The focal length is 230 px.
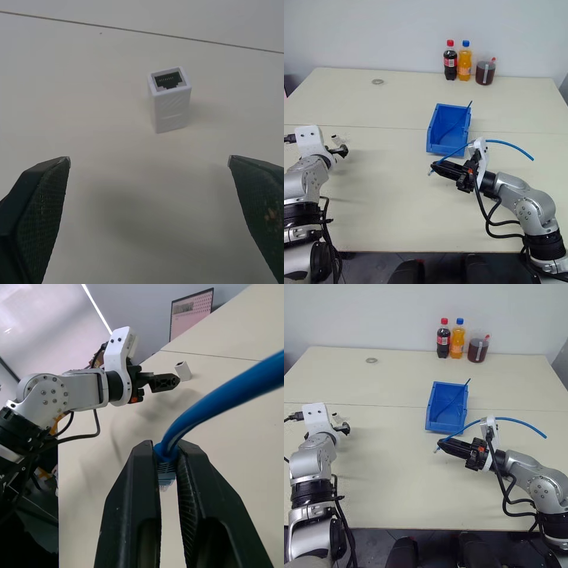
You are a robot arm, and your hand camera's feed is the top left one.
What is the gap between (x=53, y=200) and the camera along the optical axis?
79 mm

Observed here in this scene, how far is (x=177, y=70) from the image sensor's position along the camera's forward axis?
0.424 feet

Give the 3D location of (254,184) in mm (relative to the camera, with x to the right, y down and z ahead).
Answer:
(39, 15, 83)

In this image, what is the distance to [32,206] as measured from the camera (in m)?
0.063

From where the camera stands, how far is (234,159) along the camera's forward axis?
0.101 metres

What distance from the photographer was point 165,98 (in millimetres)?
125

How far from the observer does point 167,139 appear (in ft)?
0.489

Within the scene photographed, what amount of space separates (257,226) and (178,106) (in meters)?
0.074

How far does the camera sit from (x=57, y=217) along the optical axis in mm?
84

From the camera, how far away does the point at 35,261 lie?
0.208ft

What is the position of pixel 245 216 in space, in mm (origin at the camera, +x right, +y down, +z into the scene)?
(39, 28, 88)

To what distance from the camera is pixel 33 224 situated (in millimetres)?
63

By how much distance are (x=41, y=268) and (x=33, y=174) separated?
0.028 m

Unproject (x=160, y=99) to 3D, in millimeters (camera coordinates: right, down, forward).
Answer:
(10, -22, 125)
